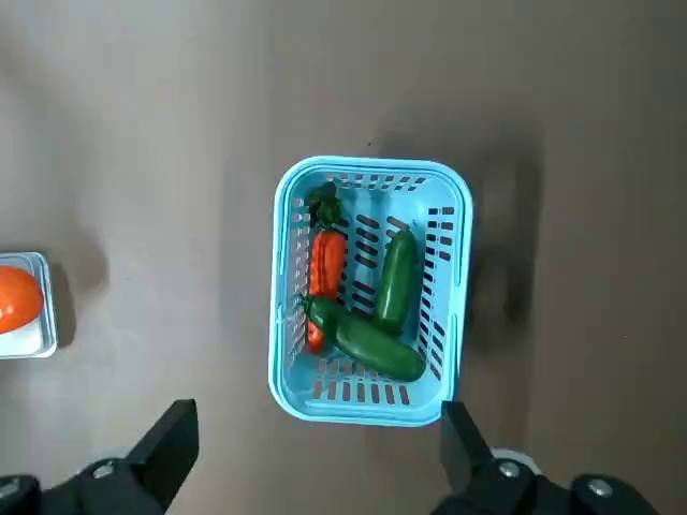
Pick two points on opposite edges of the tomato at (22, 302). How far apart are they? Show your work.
Real span ≈ 7.1 cm
Edges: (22, 269), (22, 326)
Span in the image = 326 − 269 = 57 px
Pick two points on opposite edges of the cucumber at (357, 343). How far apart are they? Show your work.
Real span ≈ 4.9 cm
Edges: (349, 357), (370, 323)
Span in the image = √((370 − 349)² + (357 − 323)²) = 40 px
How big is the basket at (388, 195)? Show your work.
Real span ≈ 26.9 cm
Edges: (362, 423), (376, 159)
Span in the image = √((376 − 362)² + (423 − 159)²) = 264 px
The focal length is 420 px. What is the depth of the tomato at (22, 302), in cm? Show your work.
Distance from the camera = focal length × real span ÷ span in the image = 420 × 7.1 ÷ 57 = 52.3 cm
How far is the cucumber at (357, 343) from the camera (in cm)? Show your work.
Distance from the camera = focal length × real span ÷ span in the image = 420 × 4.9 ÷ 40 = 51.5 cm
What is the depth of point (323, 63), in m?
0.547
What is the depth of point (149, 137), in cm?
56.2
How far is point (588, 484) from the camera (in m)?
0.094
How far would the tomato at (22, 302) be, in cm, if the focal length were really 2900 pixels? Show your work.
Distance from the camera = focal length × real span ÷ span in the image = 2900 × 7.1 ÷ 57 = 361.2 cm
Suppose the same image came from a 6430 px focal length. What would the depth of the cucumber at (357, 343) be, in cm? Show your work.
Distance from the camera = focal length × real span ÷ span in the image = 6430 × 4.9 ÷ 40 = 787.7 cm
